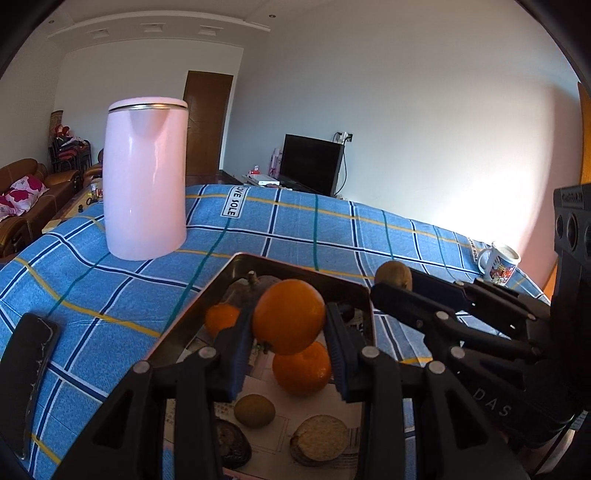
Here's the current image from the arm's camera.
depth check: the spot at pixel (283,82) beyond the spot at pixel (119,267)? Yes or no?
yes
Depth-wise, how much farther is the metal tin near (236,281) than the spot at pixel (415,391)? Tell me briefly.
19.4 cm.
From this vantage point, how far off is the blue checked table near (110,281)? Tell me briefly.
Estimated at 20.9 cm.
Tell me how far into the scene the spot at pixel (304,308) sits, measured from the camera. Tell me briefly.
That's 10.3 cm.
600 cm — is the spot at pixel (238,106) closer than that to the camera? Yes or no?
yes
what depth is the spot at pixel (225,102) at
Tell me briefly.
348.8 cm.
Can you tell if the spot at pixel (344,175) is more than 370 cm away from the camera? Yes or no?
no
